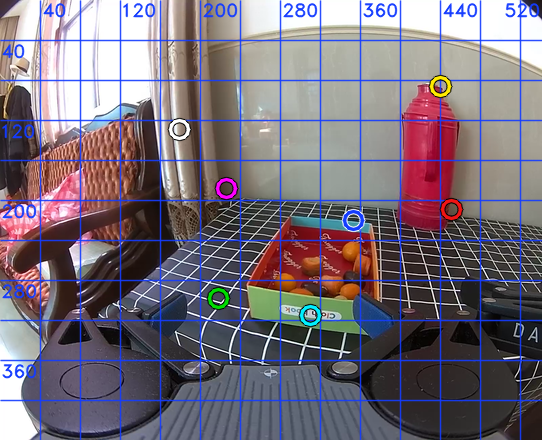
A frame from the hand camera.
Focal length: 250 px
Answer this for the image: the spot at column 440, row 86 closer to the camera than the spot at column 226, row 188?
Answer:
Yes.
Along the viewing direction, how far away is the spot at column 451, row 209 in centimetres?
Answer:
62.1 centimetres, roughly.
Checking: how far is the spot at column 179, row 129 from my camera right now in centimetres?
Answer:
I'd say 65.9 centimetres.
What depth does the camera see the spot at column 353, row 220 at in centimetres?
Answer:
Close to 61.9 centimetres.
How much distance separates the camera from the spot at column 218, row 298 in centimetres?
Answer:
Somewhere near 37.4 centimetres.
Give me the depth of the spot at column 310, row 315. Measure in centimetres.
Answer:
Approximately 30.3 centimetres.
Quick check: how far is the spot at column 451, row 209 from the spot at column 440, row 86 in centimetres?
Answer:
Straight line: 37.0 centimetres.
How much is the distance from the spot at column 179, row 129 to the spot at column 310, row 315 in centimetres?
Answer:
Around 62.6 centimetres, point to point.
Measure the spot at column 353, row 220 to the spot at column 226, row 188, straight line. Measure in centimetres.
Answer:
About 45.4 centimetres.
